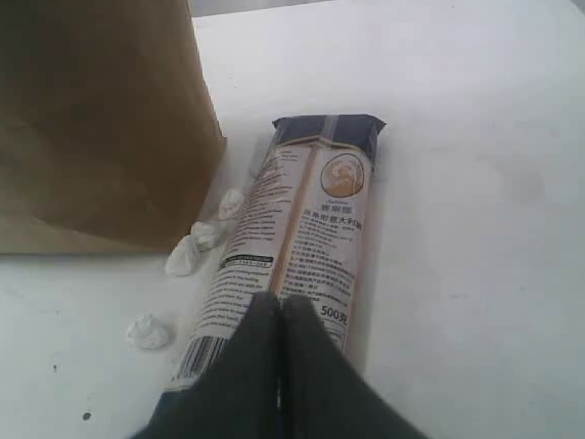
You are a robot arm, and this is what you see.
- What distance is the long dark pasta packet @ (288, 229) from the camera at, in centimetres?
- It's 32.1 centimetres away.
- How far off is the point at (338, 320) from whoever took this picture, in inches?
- It's about 11.1 inches away.
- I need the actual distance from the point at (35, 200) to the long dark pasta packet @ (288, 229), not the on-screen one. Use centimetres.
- Estimated: 15.4 centimetres.
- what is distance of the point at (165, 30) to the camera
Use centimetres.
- About 29.5 centimetres from the camera.
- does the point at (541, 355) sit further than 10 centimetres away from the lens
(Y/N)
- Y
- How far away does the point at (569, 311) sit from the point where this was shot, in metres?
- Close to 0.286 metres.
